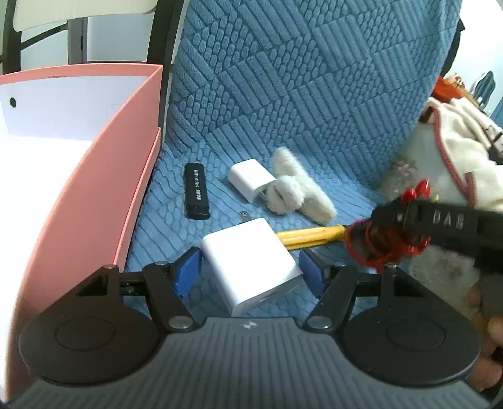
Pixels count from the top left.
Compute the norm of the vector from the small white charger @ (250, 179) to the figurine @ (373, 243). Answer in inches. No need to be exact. 6 inches.
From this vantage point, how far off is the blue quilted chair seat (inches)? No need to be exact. 10 inches.
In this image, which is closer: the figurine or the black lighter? The figurine.
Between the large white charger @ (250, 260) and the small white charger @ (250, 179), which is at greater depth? The small white charger.
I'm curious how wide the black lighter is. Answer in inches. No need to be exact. 1 inch.
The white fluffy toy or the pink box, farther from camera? The white fluffy toy.
